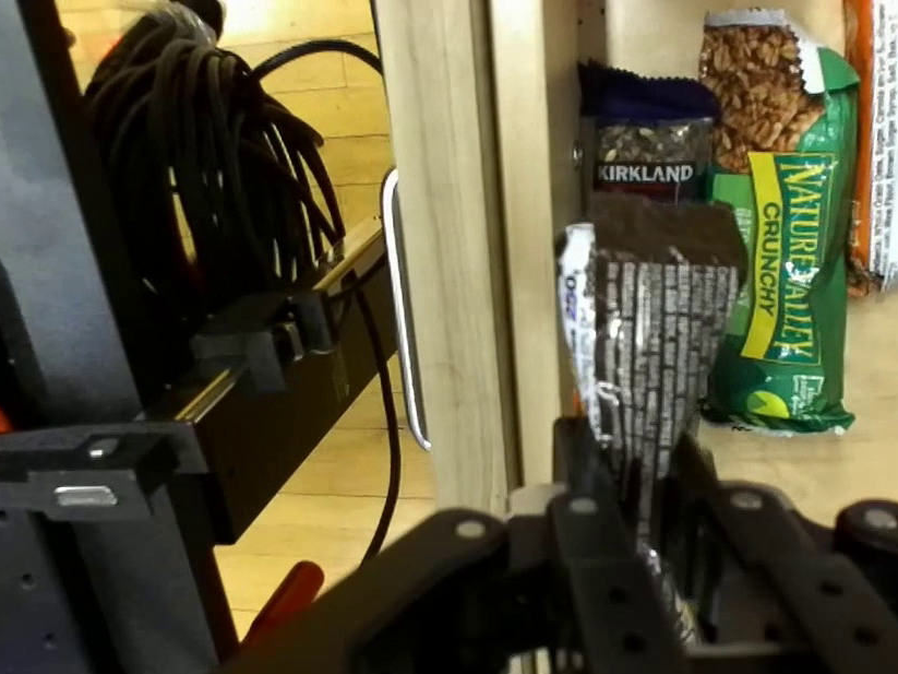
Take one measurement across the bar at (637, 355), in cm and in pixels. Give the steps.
Physical size ~ 2.7 cm
Opposite edges: (564, 332), (708, 379)
Apparent size = sqrt((708 - 564)**2 + (379 - 332)**2) = 151 px
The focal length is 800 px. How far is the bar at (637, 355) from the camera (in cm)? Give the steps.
Depth = focal length * physical size / apparent size = 800 * 2.7 / 151 = 14.3 cm
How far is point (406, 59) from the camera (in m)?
0.17
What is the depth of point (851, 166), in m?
0.23
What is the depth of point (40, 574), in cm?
27.2
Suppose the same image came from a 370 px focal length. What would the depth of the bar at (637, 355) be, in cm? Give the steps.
Depth = focal length * physical size / apparent size = 370 * 2.7 / 151 = 6.6 cm
